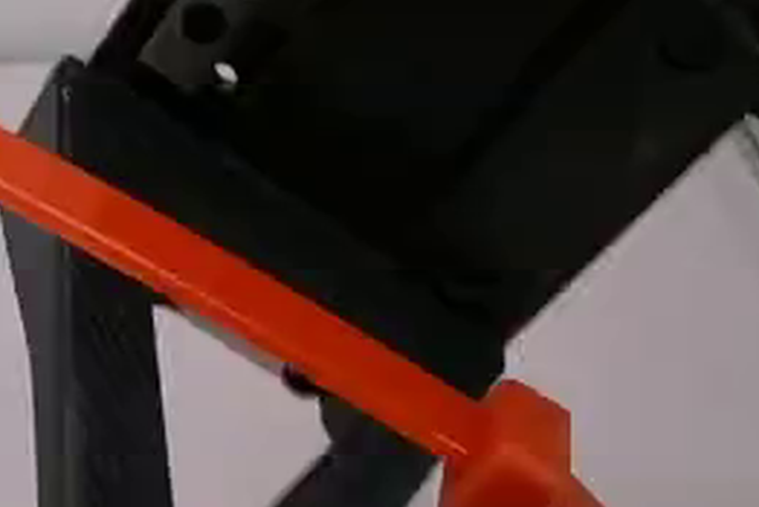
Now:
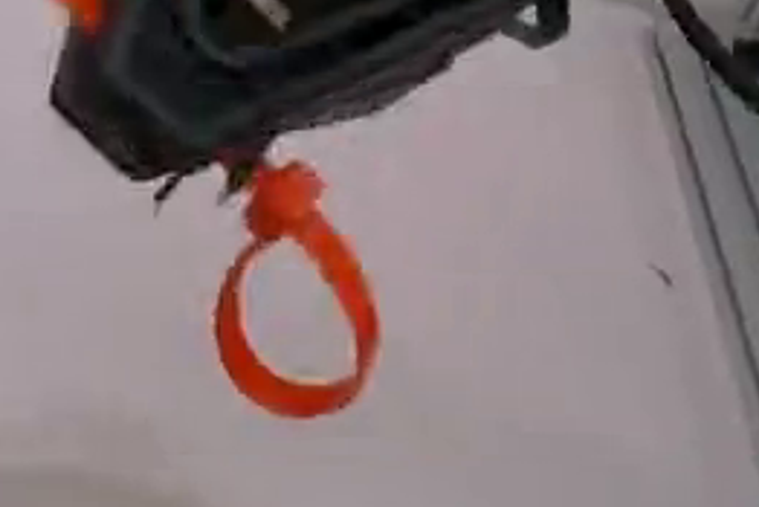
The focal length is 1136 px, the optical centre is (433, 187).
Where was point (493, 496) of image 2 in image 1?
out of view
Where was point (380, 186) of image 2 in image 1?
hidden
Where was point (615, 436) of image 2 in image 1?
out of view
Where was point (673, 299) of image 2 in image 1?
out of view
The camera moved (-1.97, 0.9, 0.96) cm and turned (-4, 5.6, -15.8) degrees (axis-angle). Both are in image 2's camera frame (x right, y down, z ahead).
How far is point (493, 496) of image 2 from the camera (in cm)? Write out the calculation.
Same point in image 1: out of view, so can't triangulate
Estimated depth ≈ 52.4 cm
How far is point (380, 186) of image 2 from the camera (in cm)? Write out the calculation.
Same point in image 1: hidden, so can't triangulate
Estimated depth ≈ 67.0 cm
